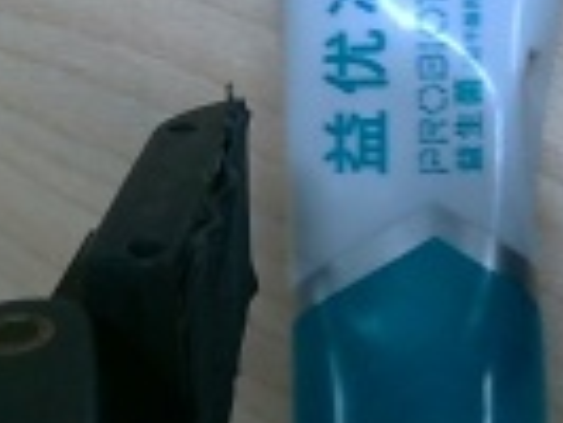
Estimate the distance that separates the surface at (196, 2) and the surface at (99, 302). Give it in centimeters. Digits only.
6.9

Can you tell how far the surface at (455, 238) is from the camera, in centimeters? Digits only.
11.3

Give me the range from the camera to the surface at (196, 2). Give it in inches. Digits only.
5.2

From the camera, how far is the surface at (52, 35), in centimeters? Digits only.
13.3

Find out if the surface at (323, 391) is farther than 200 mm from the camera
no

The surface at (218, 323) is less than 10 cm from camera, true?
yes

